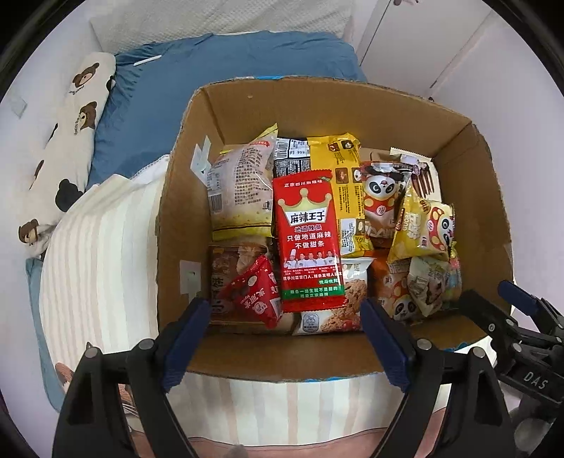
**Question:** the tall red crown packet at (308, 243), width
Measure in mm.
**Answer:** 55 mm.

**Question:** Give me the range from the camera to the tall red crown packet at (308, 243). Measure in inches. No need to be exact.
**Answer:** 8 in.

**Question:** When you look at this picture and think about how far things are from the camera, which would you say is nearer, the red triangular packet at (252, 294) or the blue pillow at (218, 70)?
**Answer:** The red triangular packet.

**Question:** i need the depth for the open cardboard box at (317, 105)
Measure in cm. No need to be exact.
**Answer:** 19 cm.

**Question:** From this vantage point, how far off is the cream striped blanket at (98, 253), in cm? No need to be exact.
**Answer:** 20 cm.

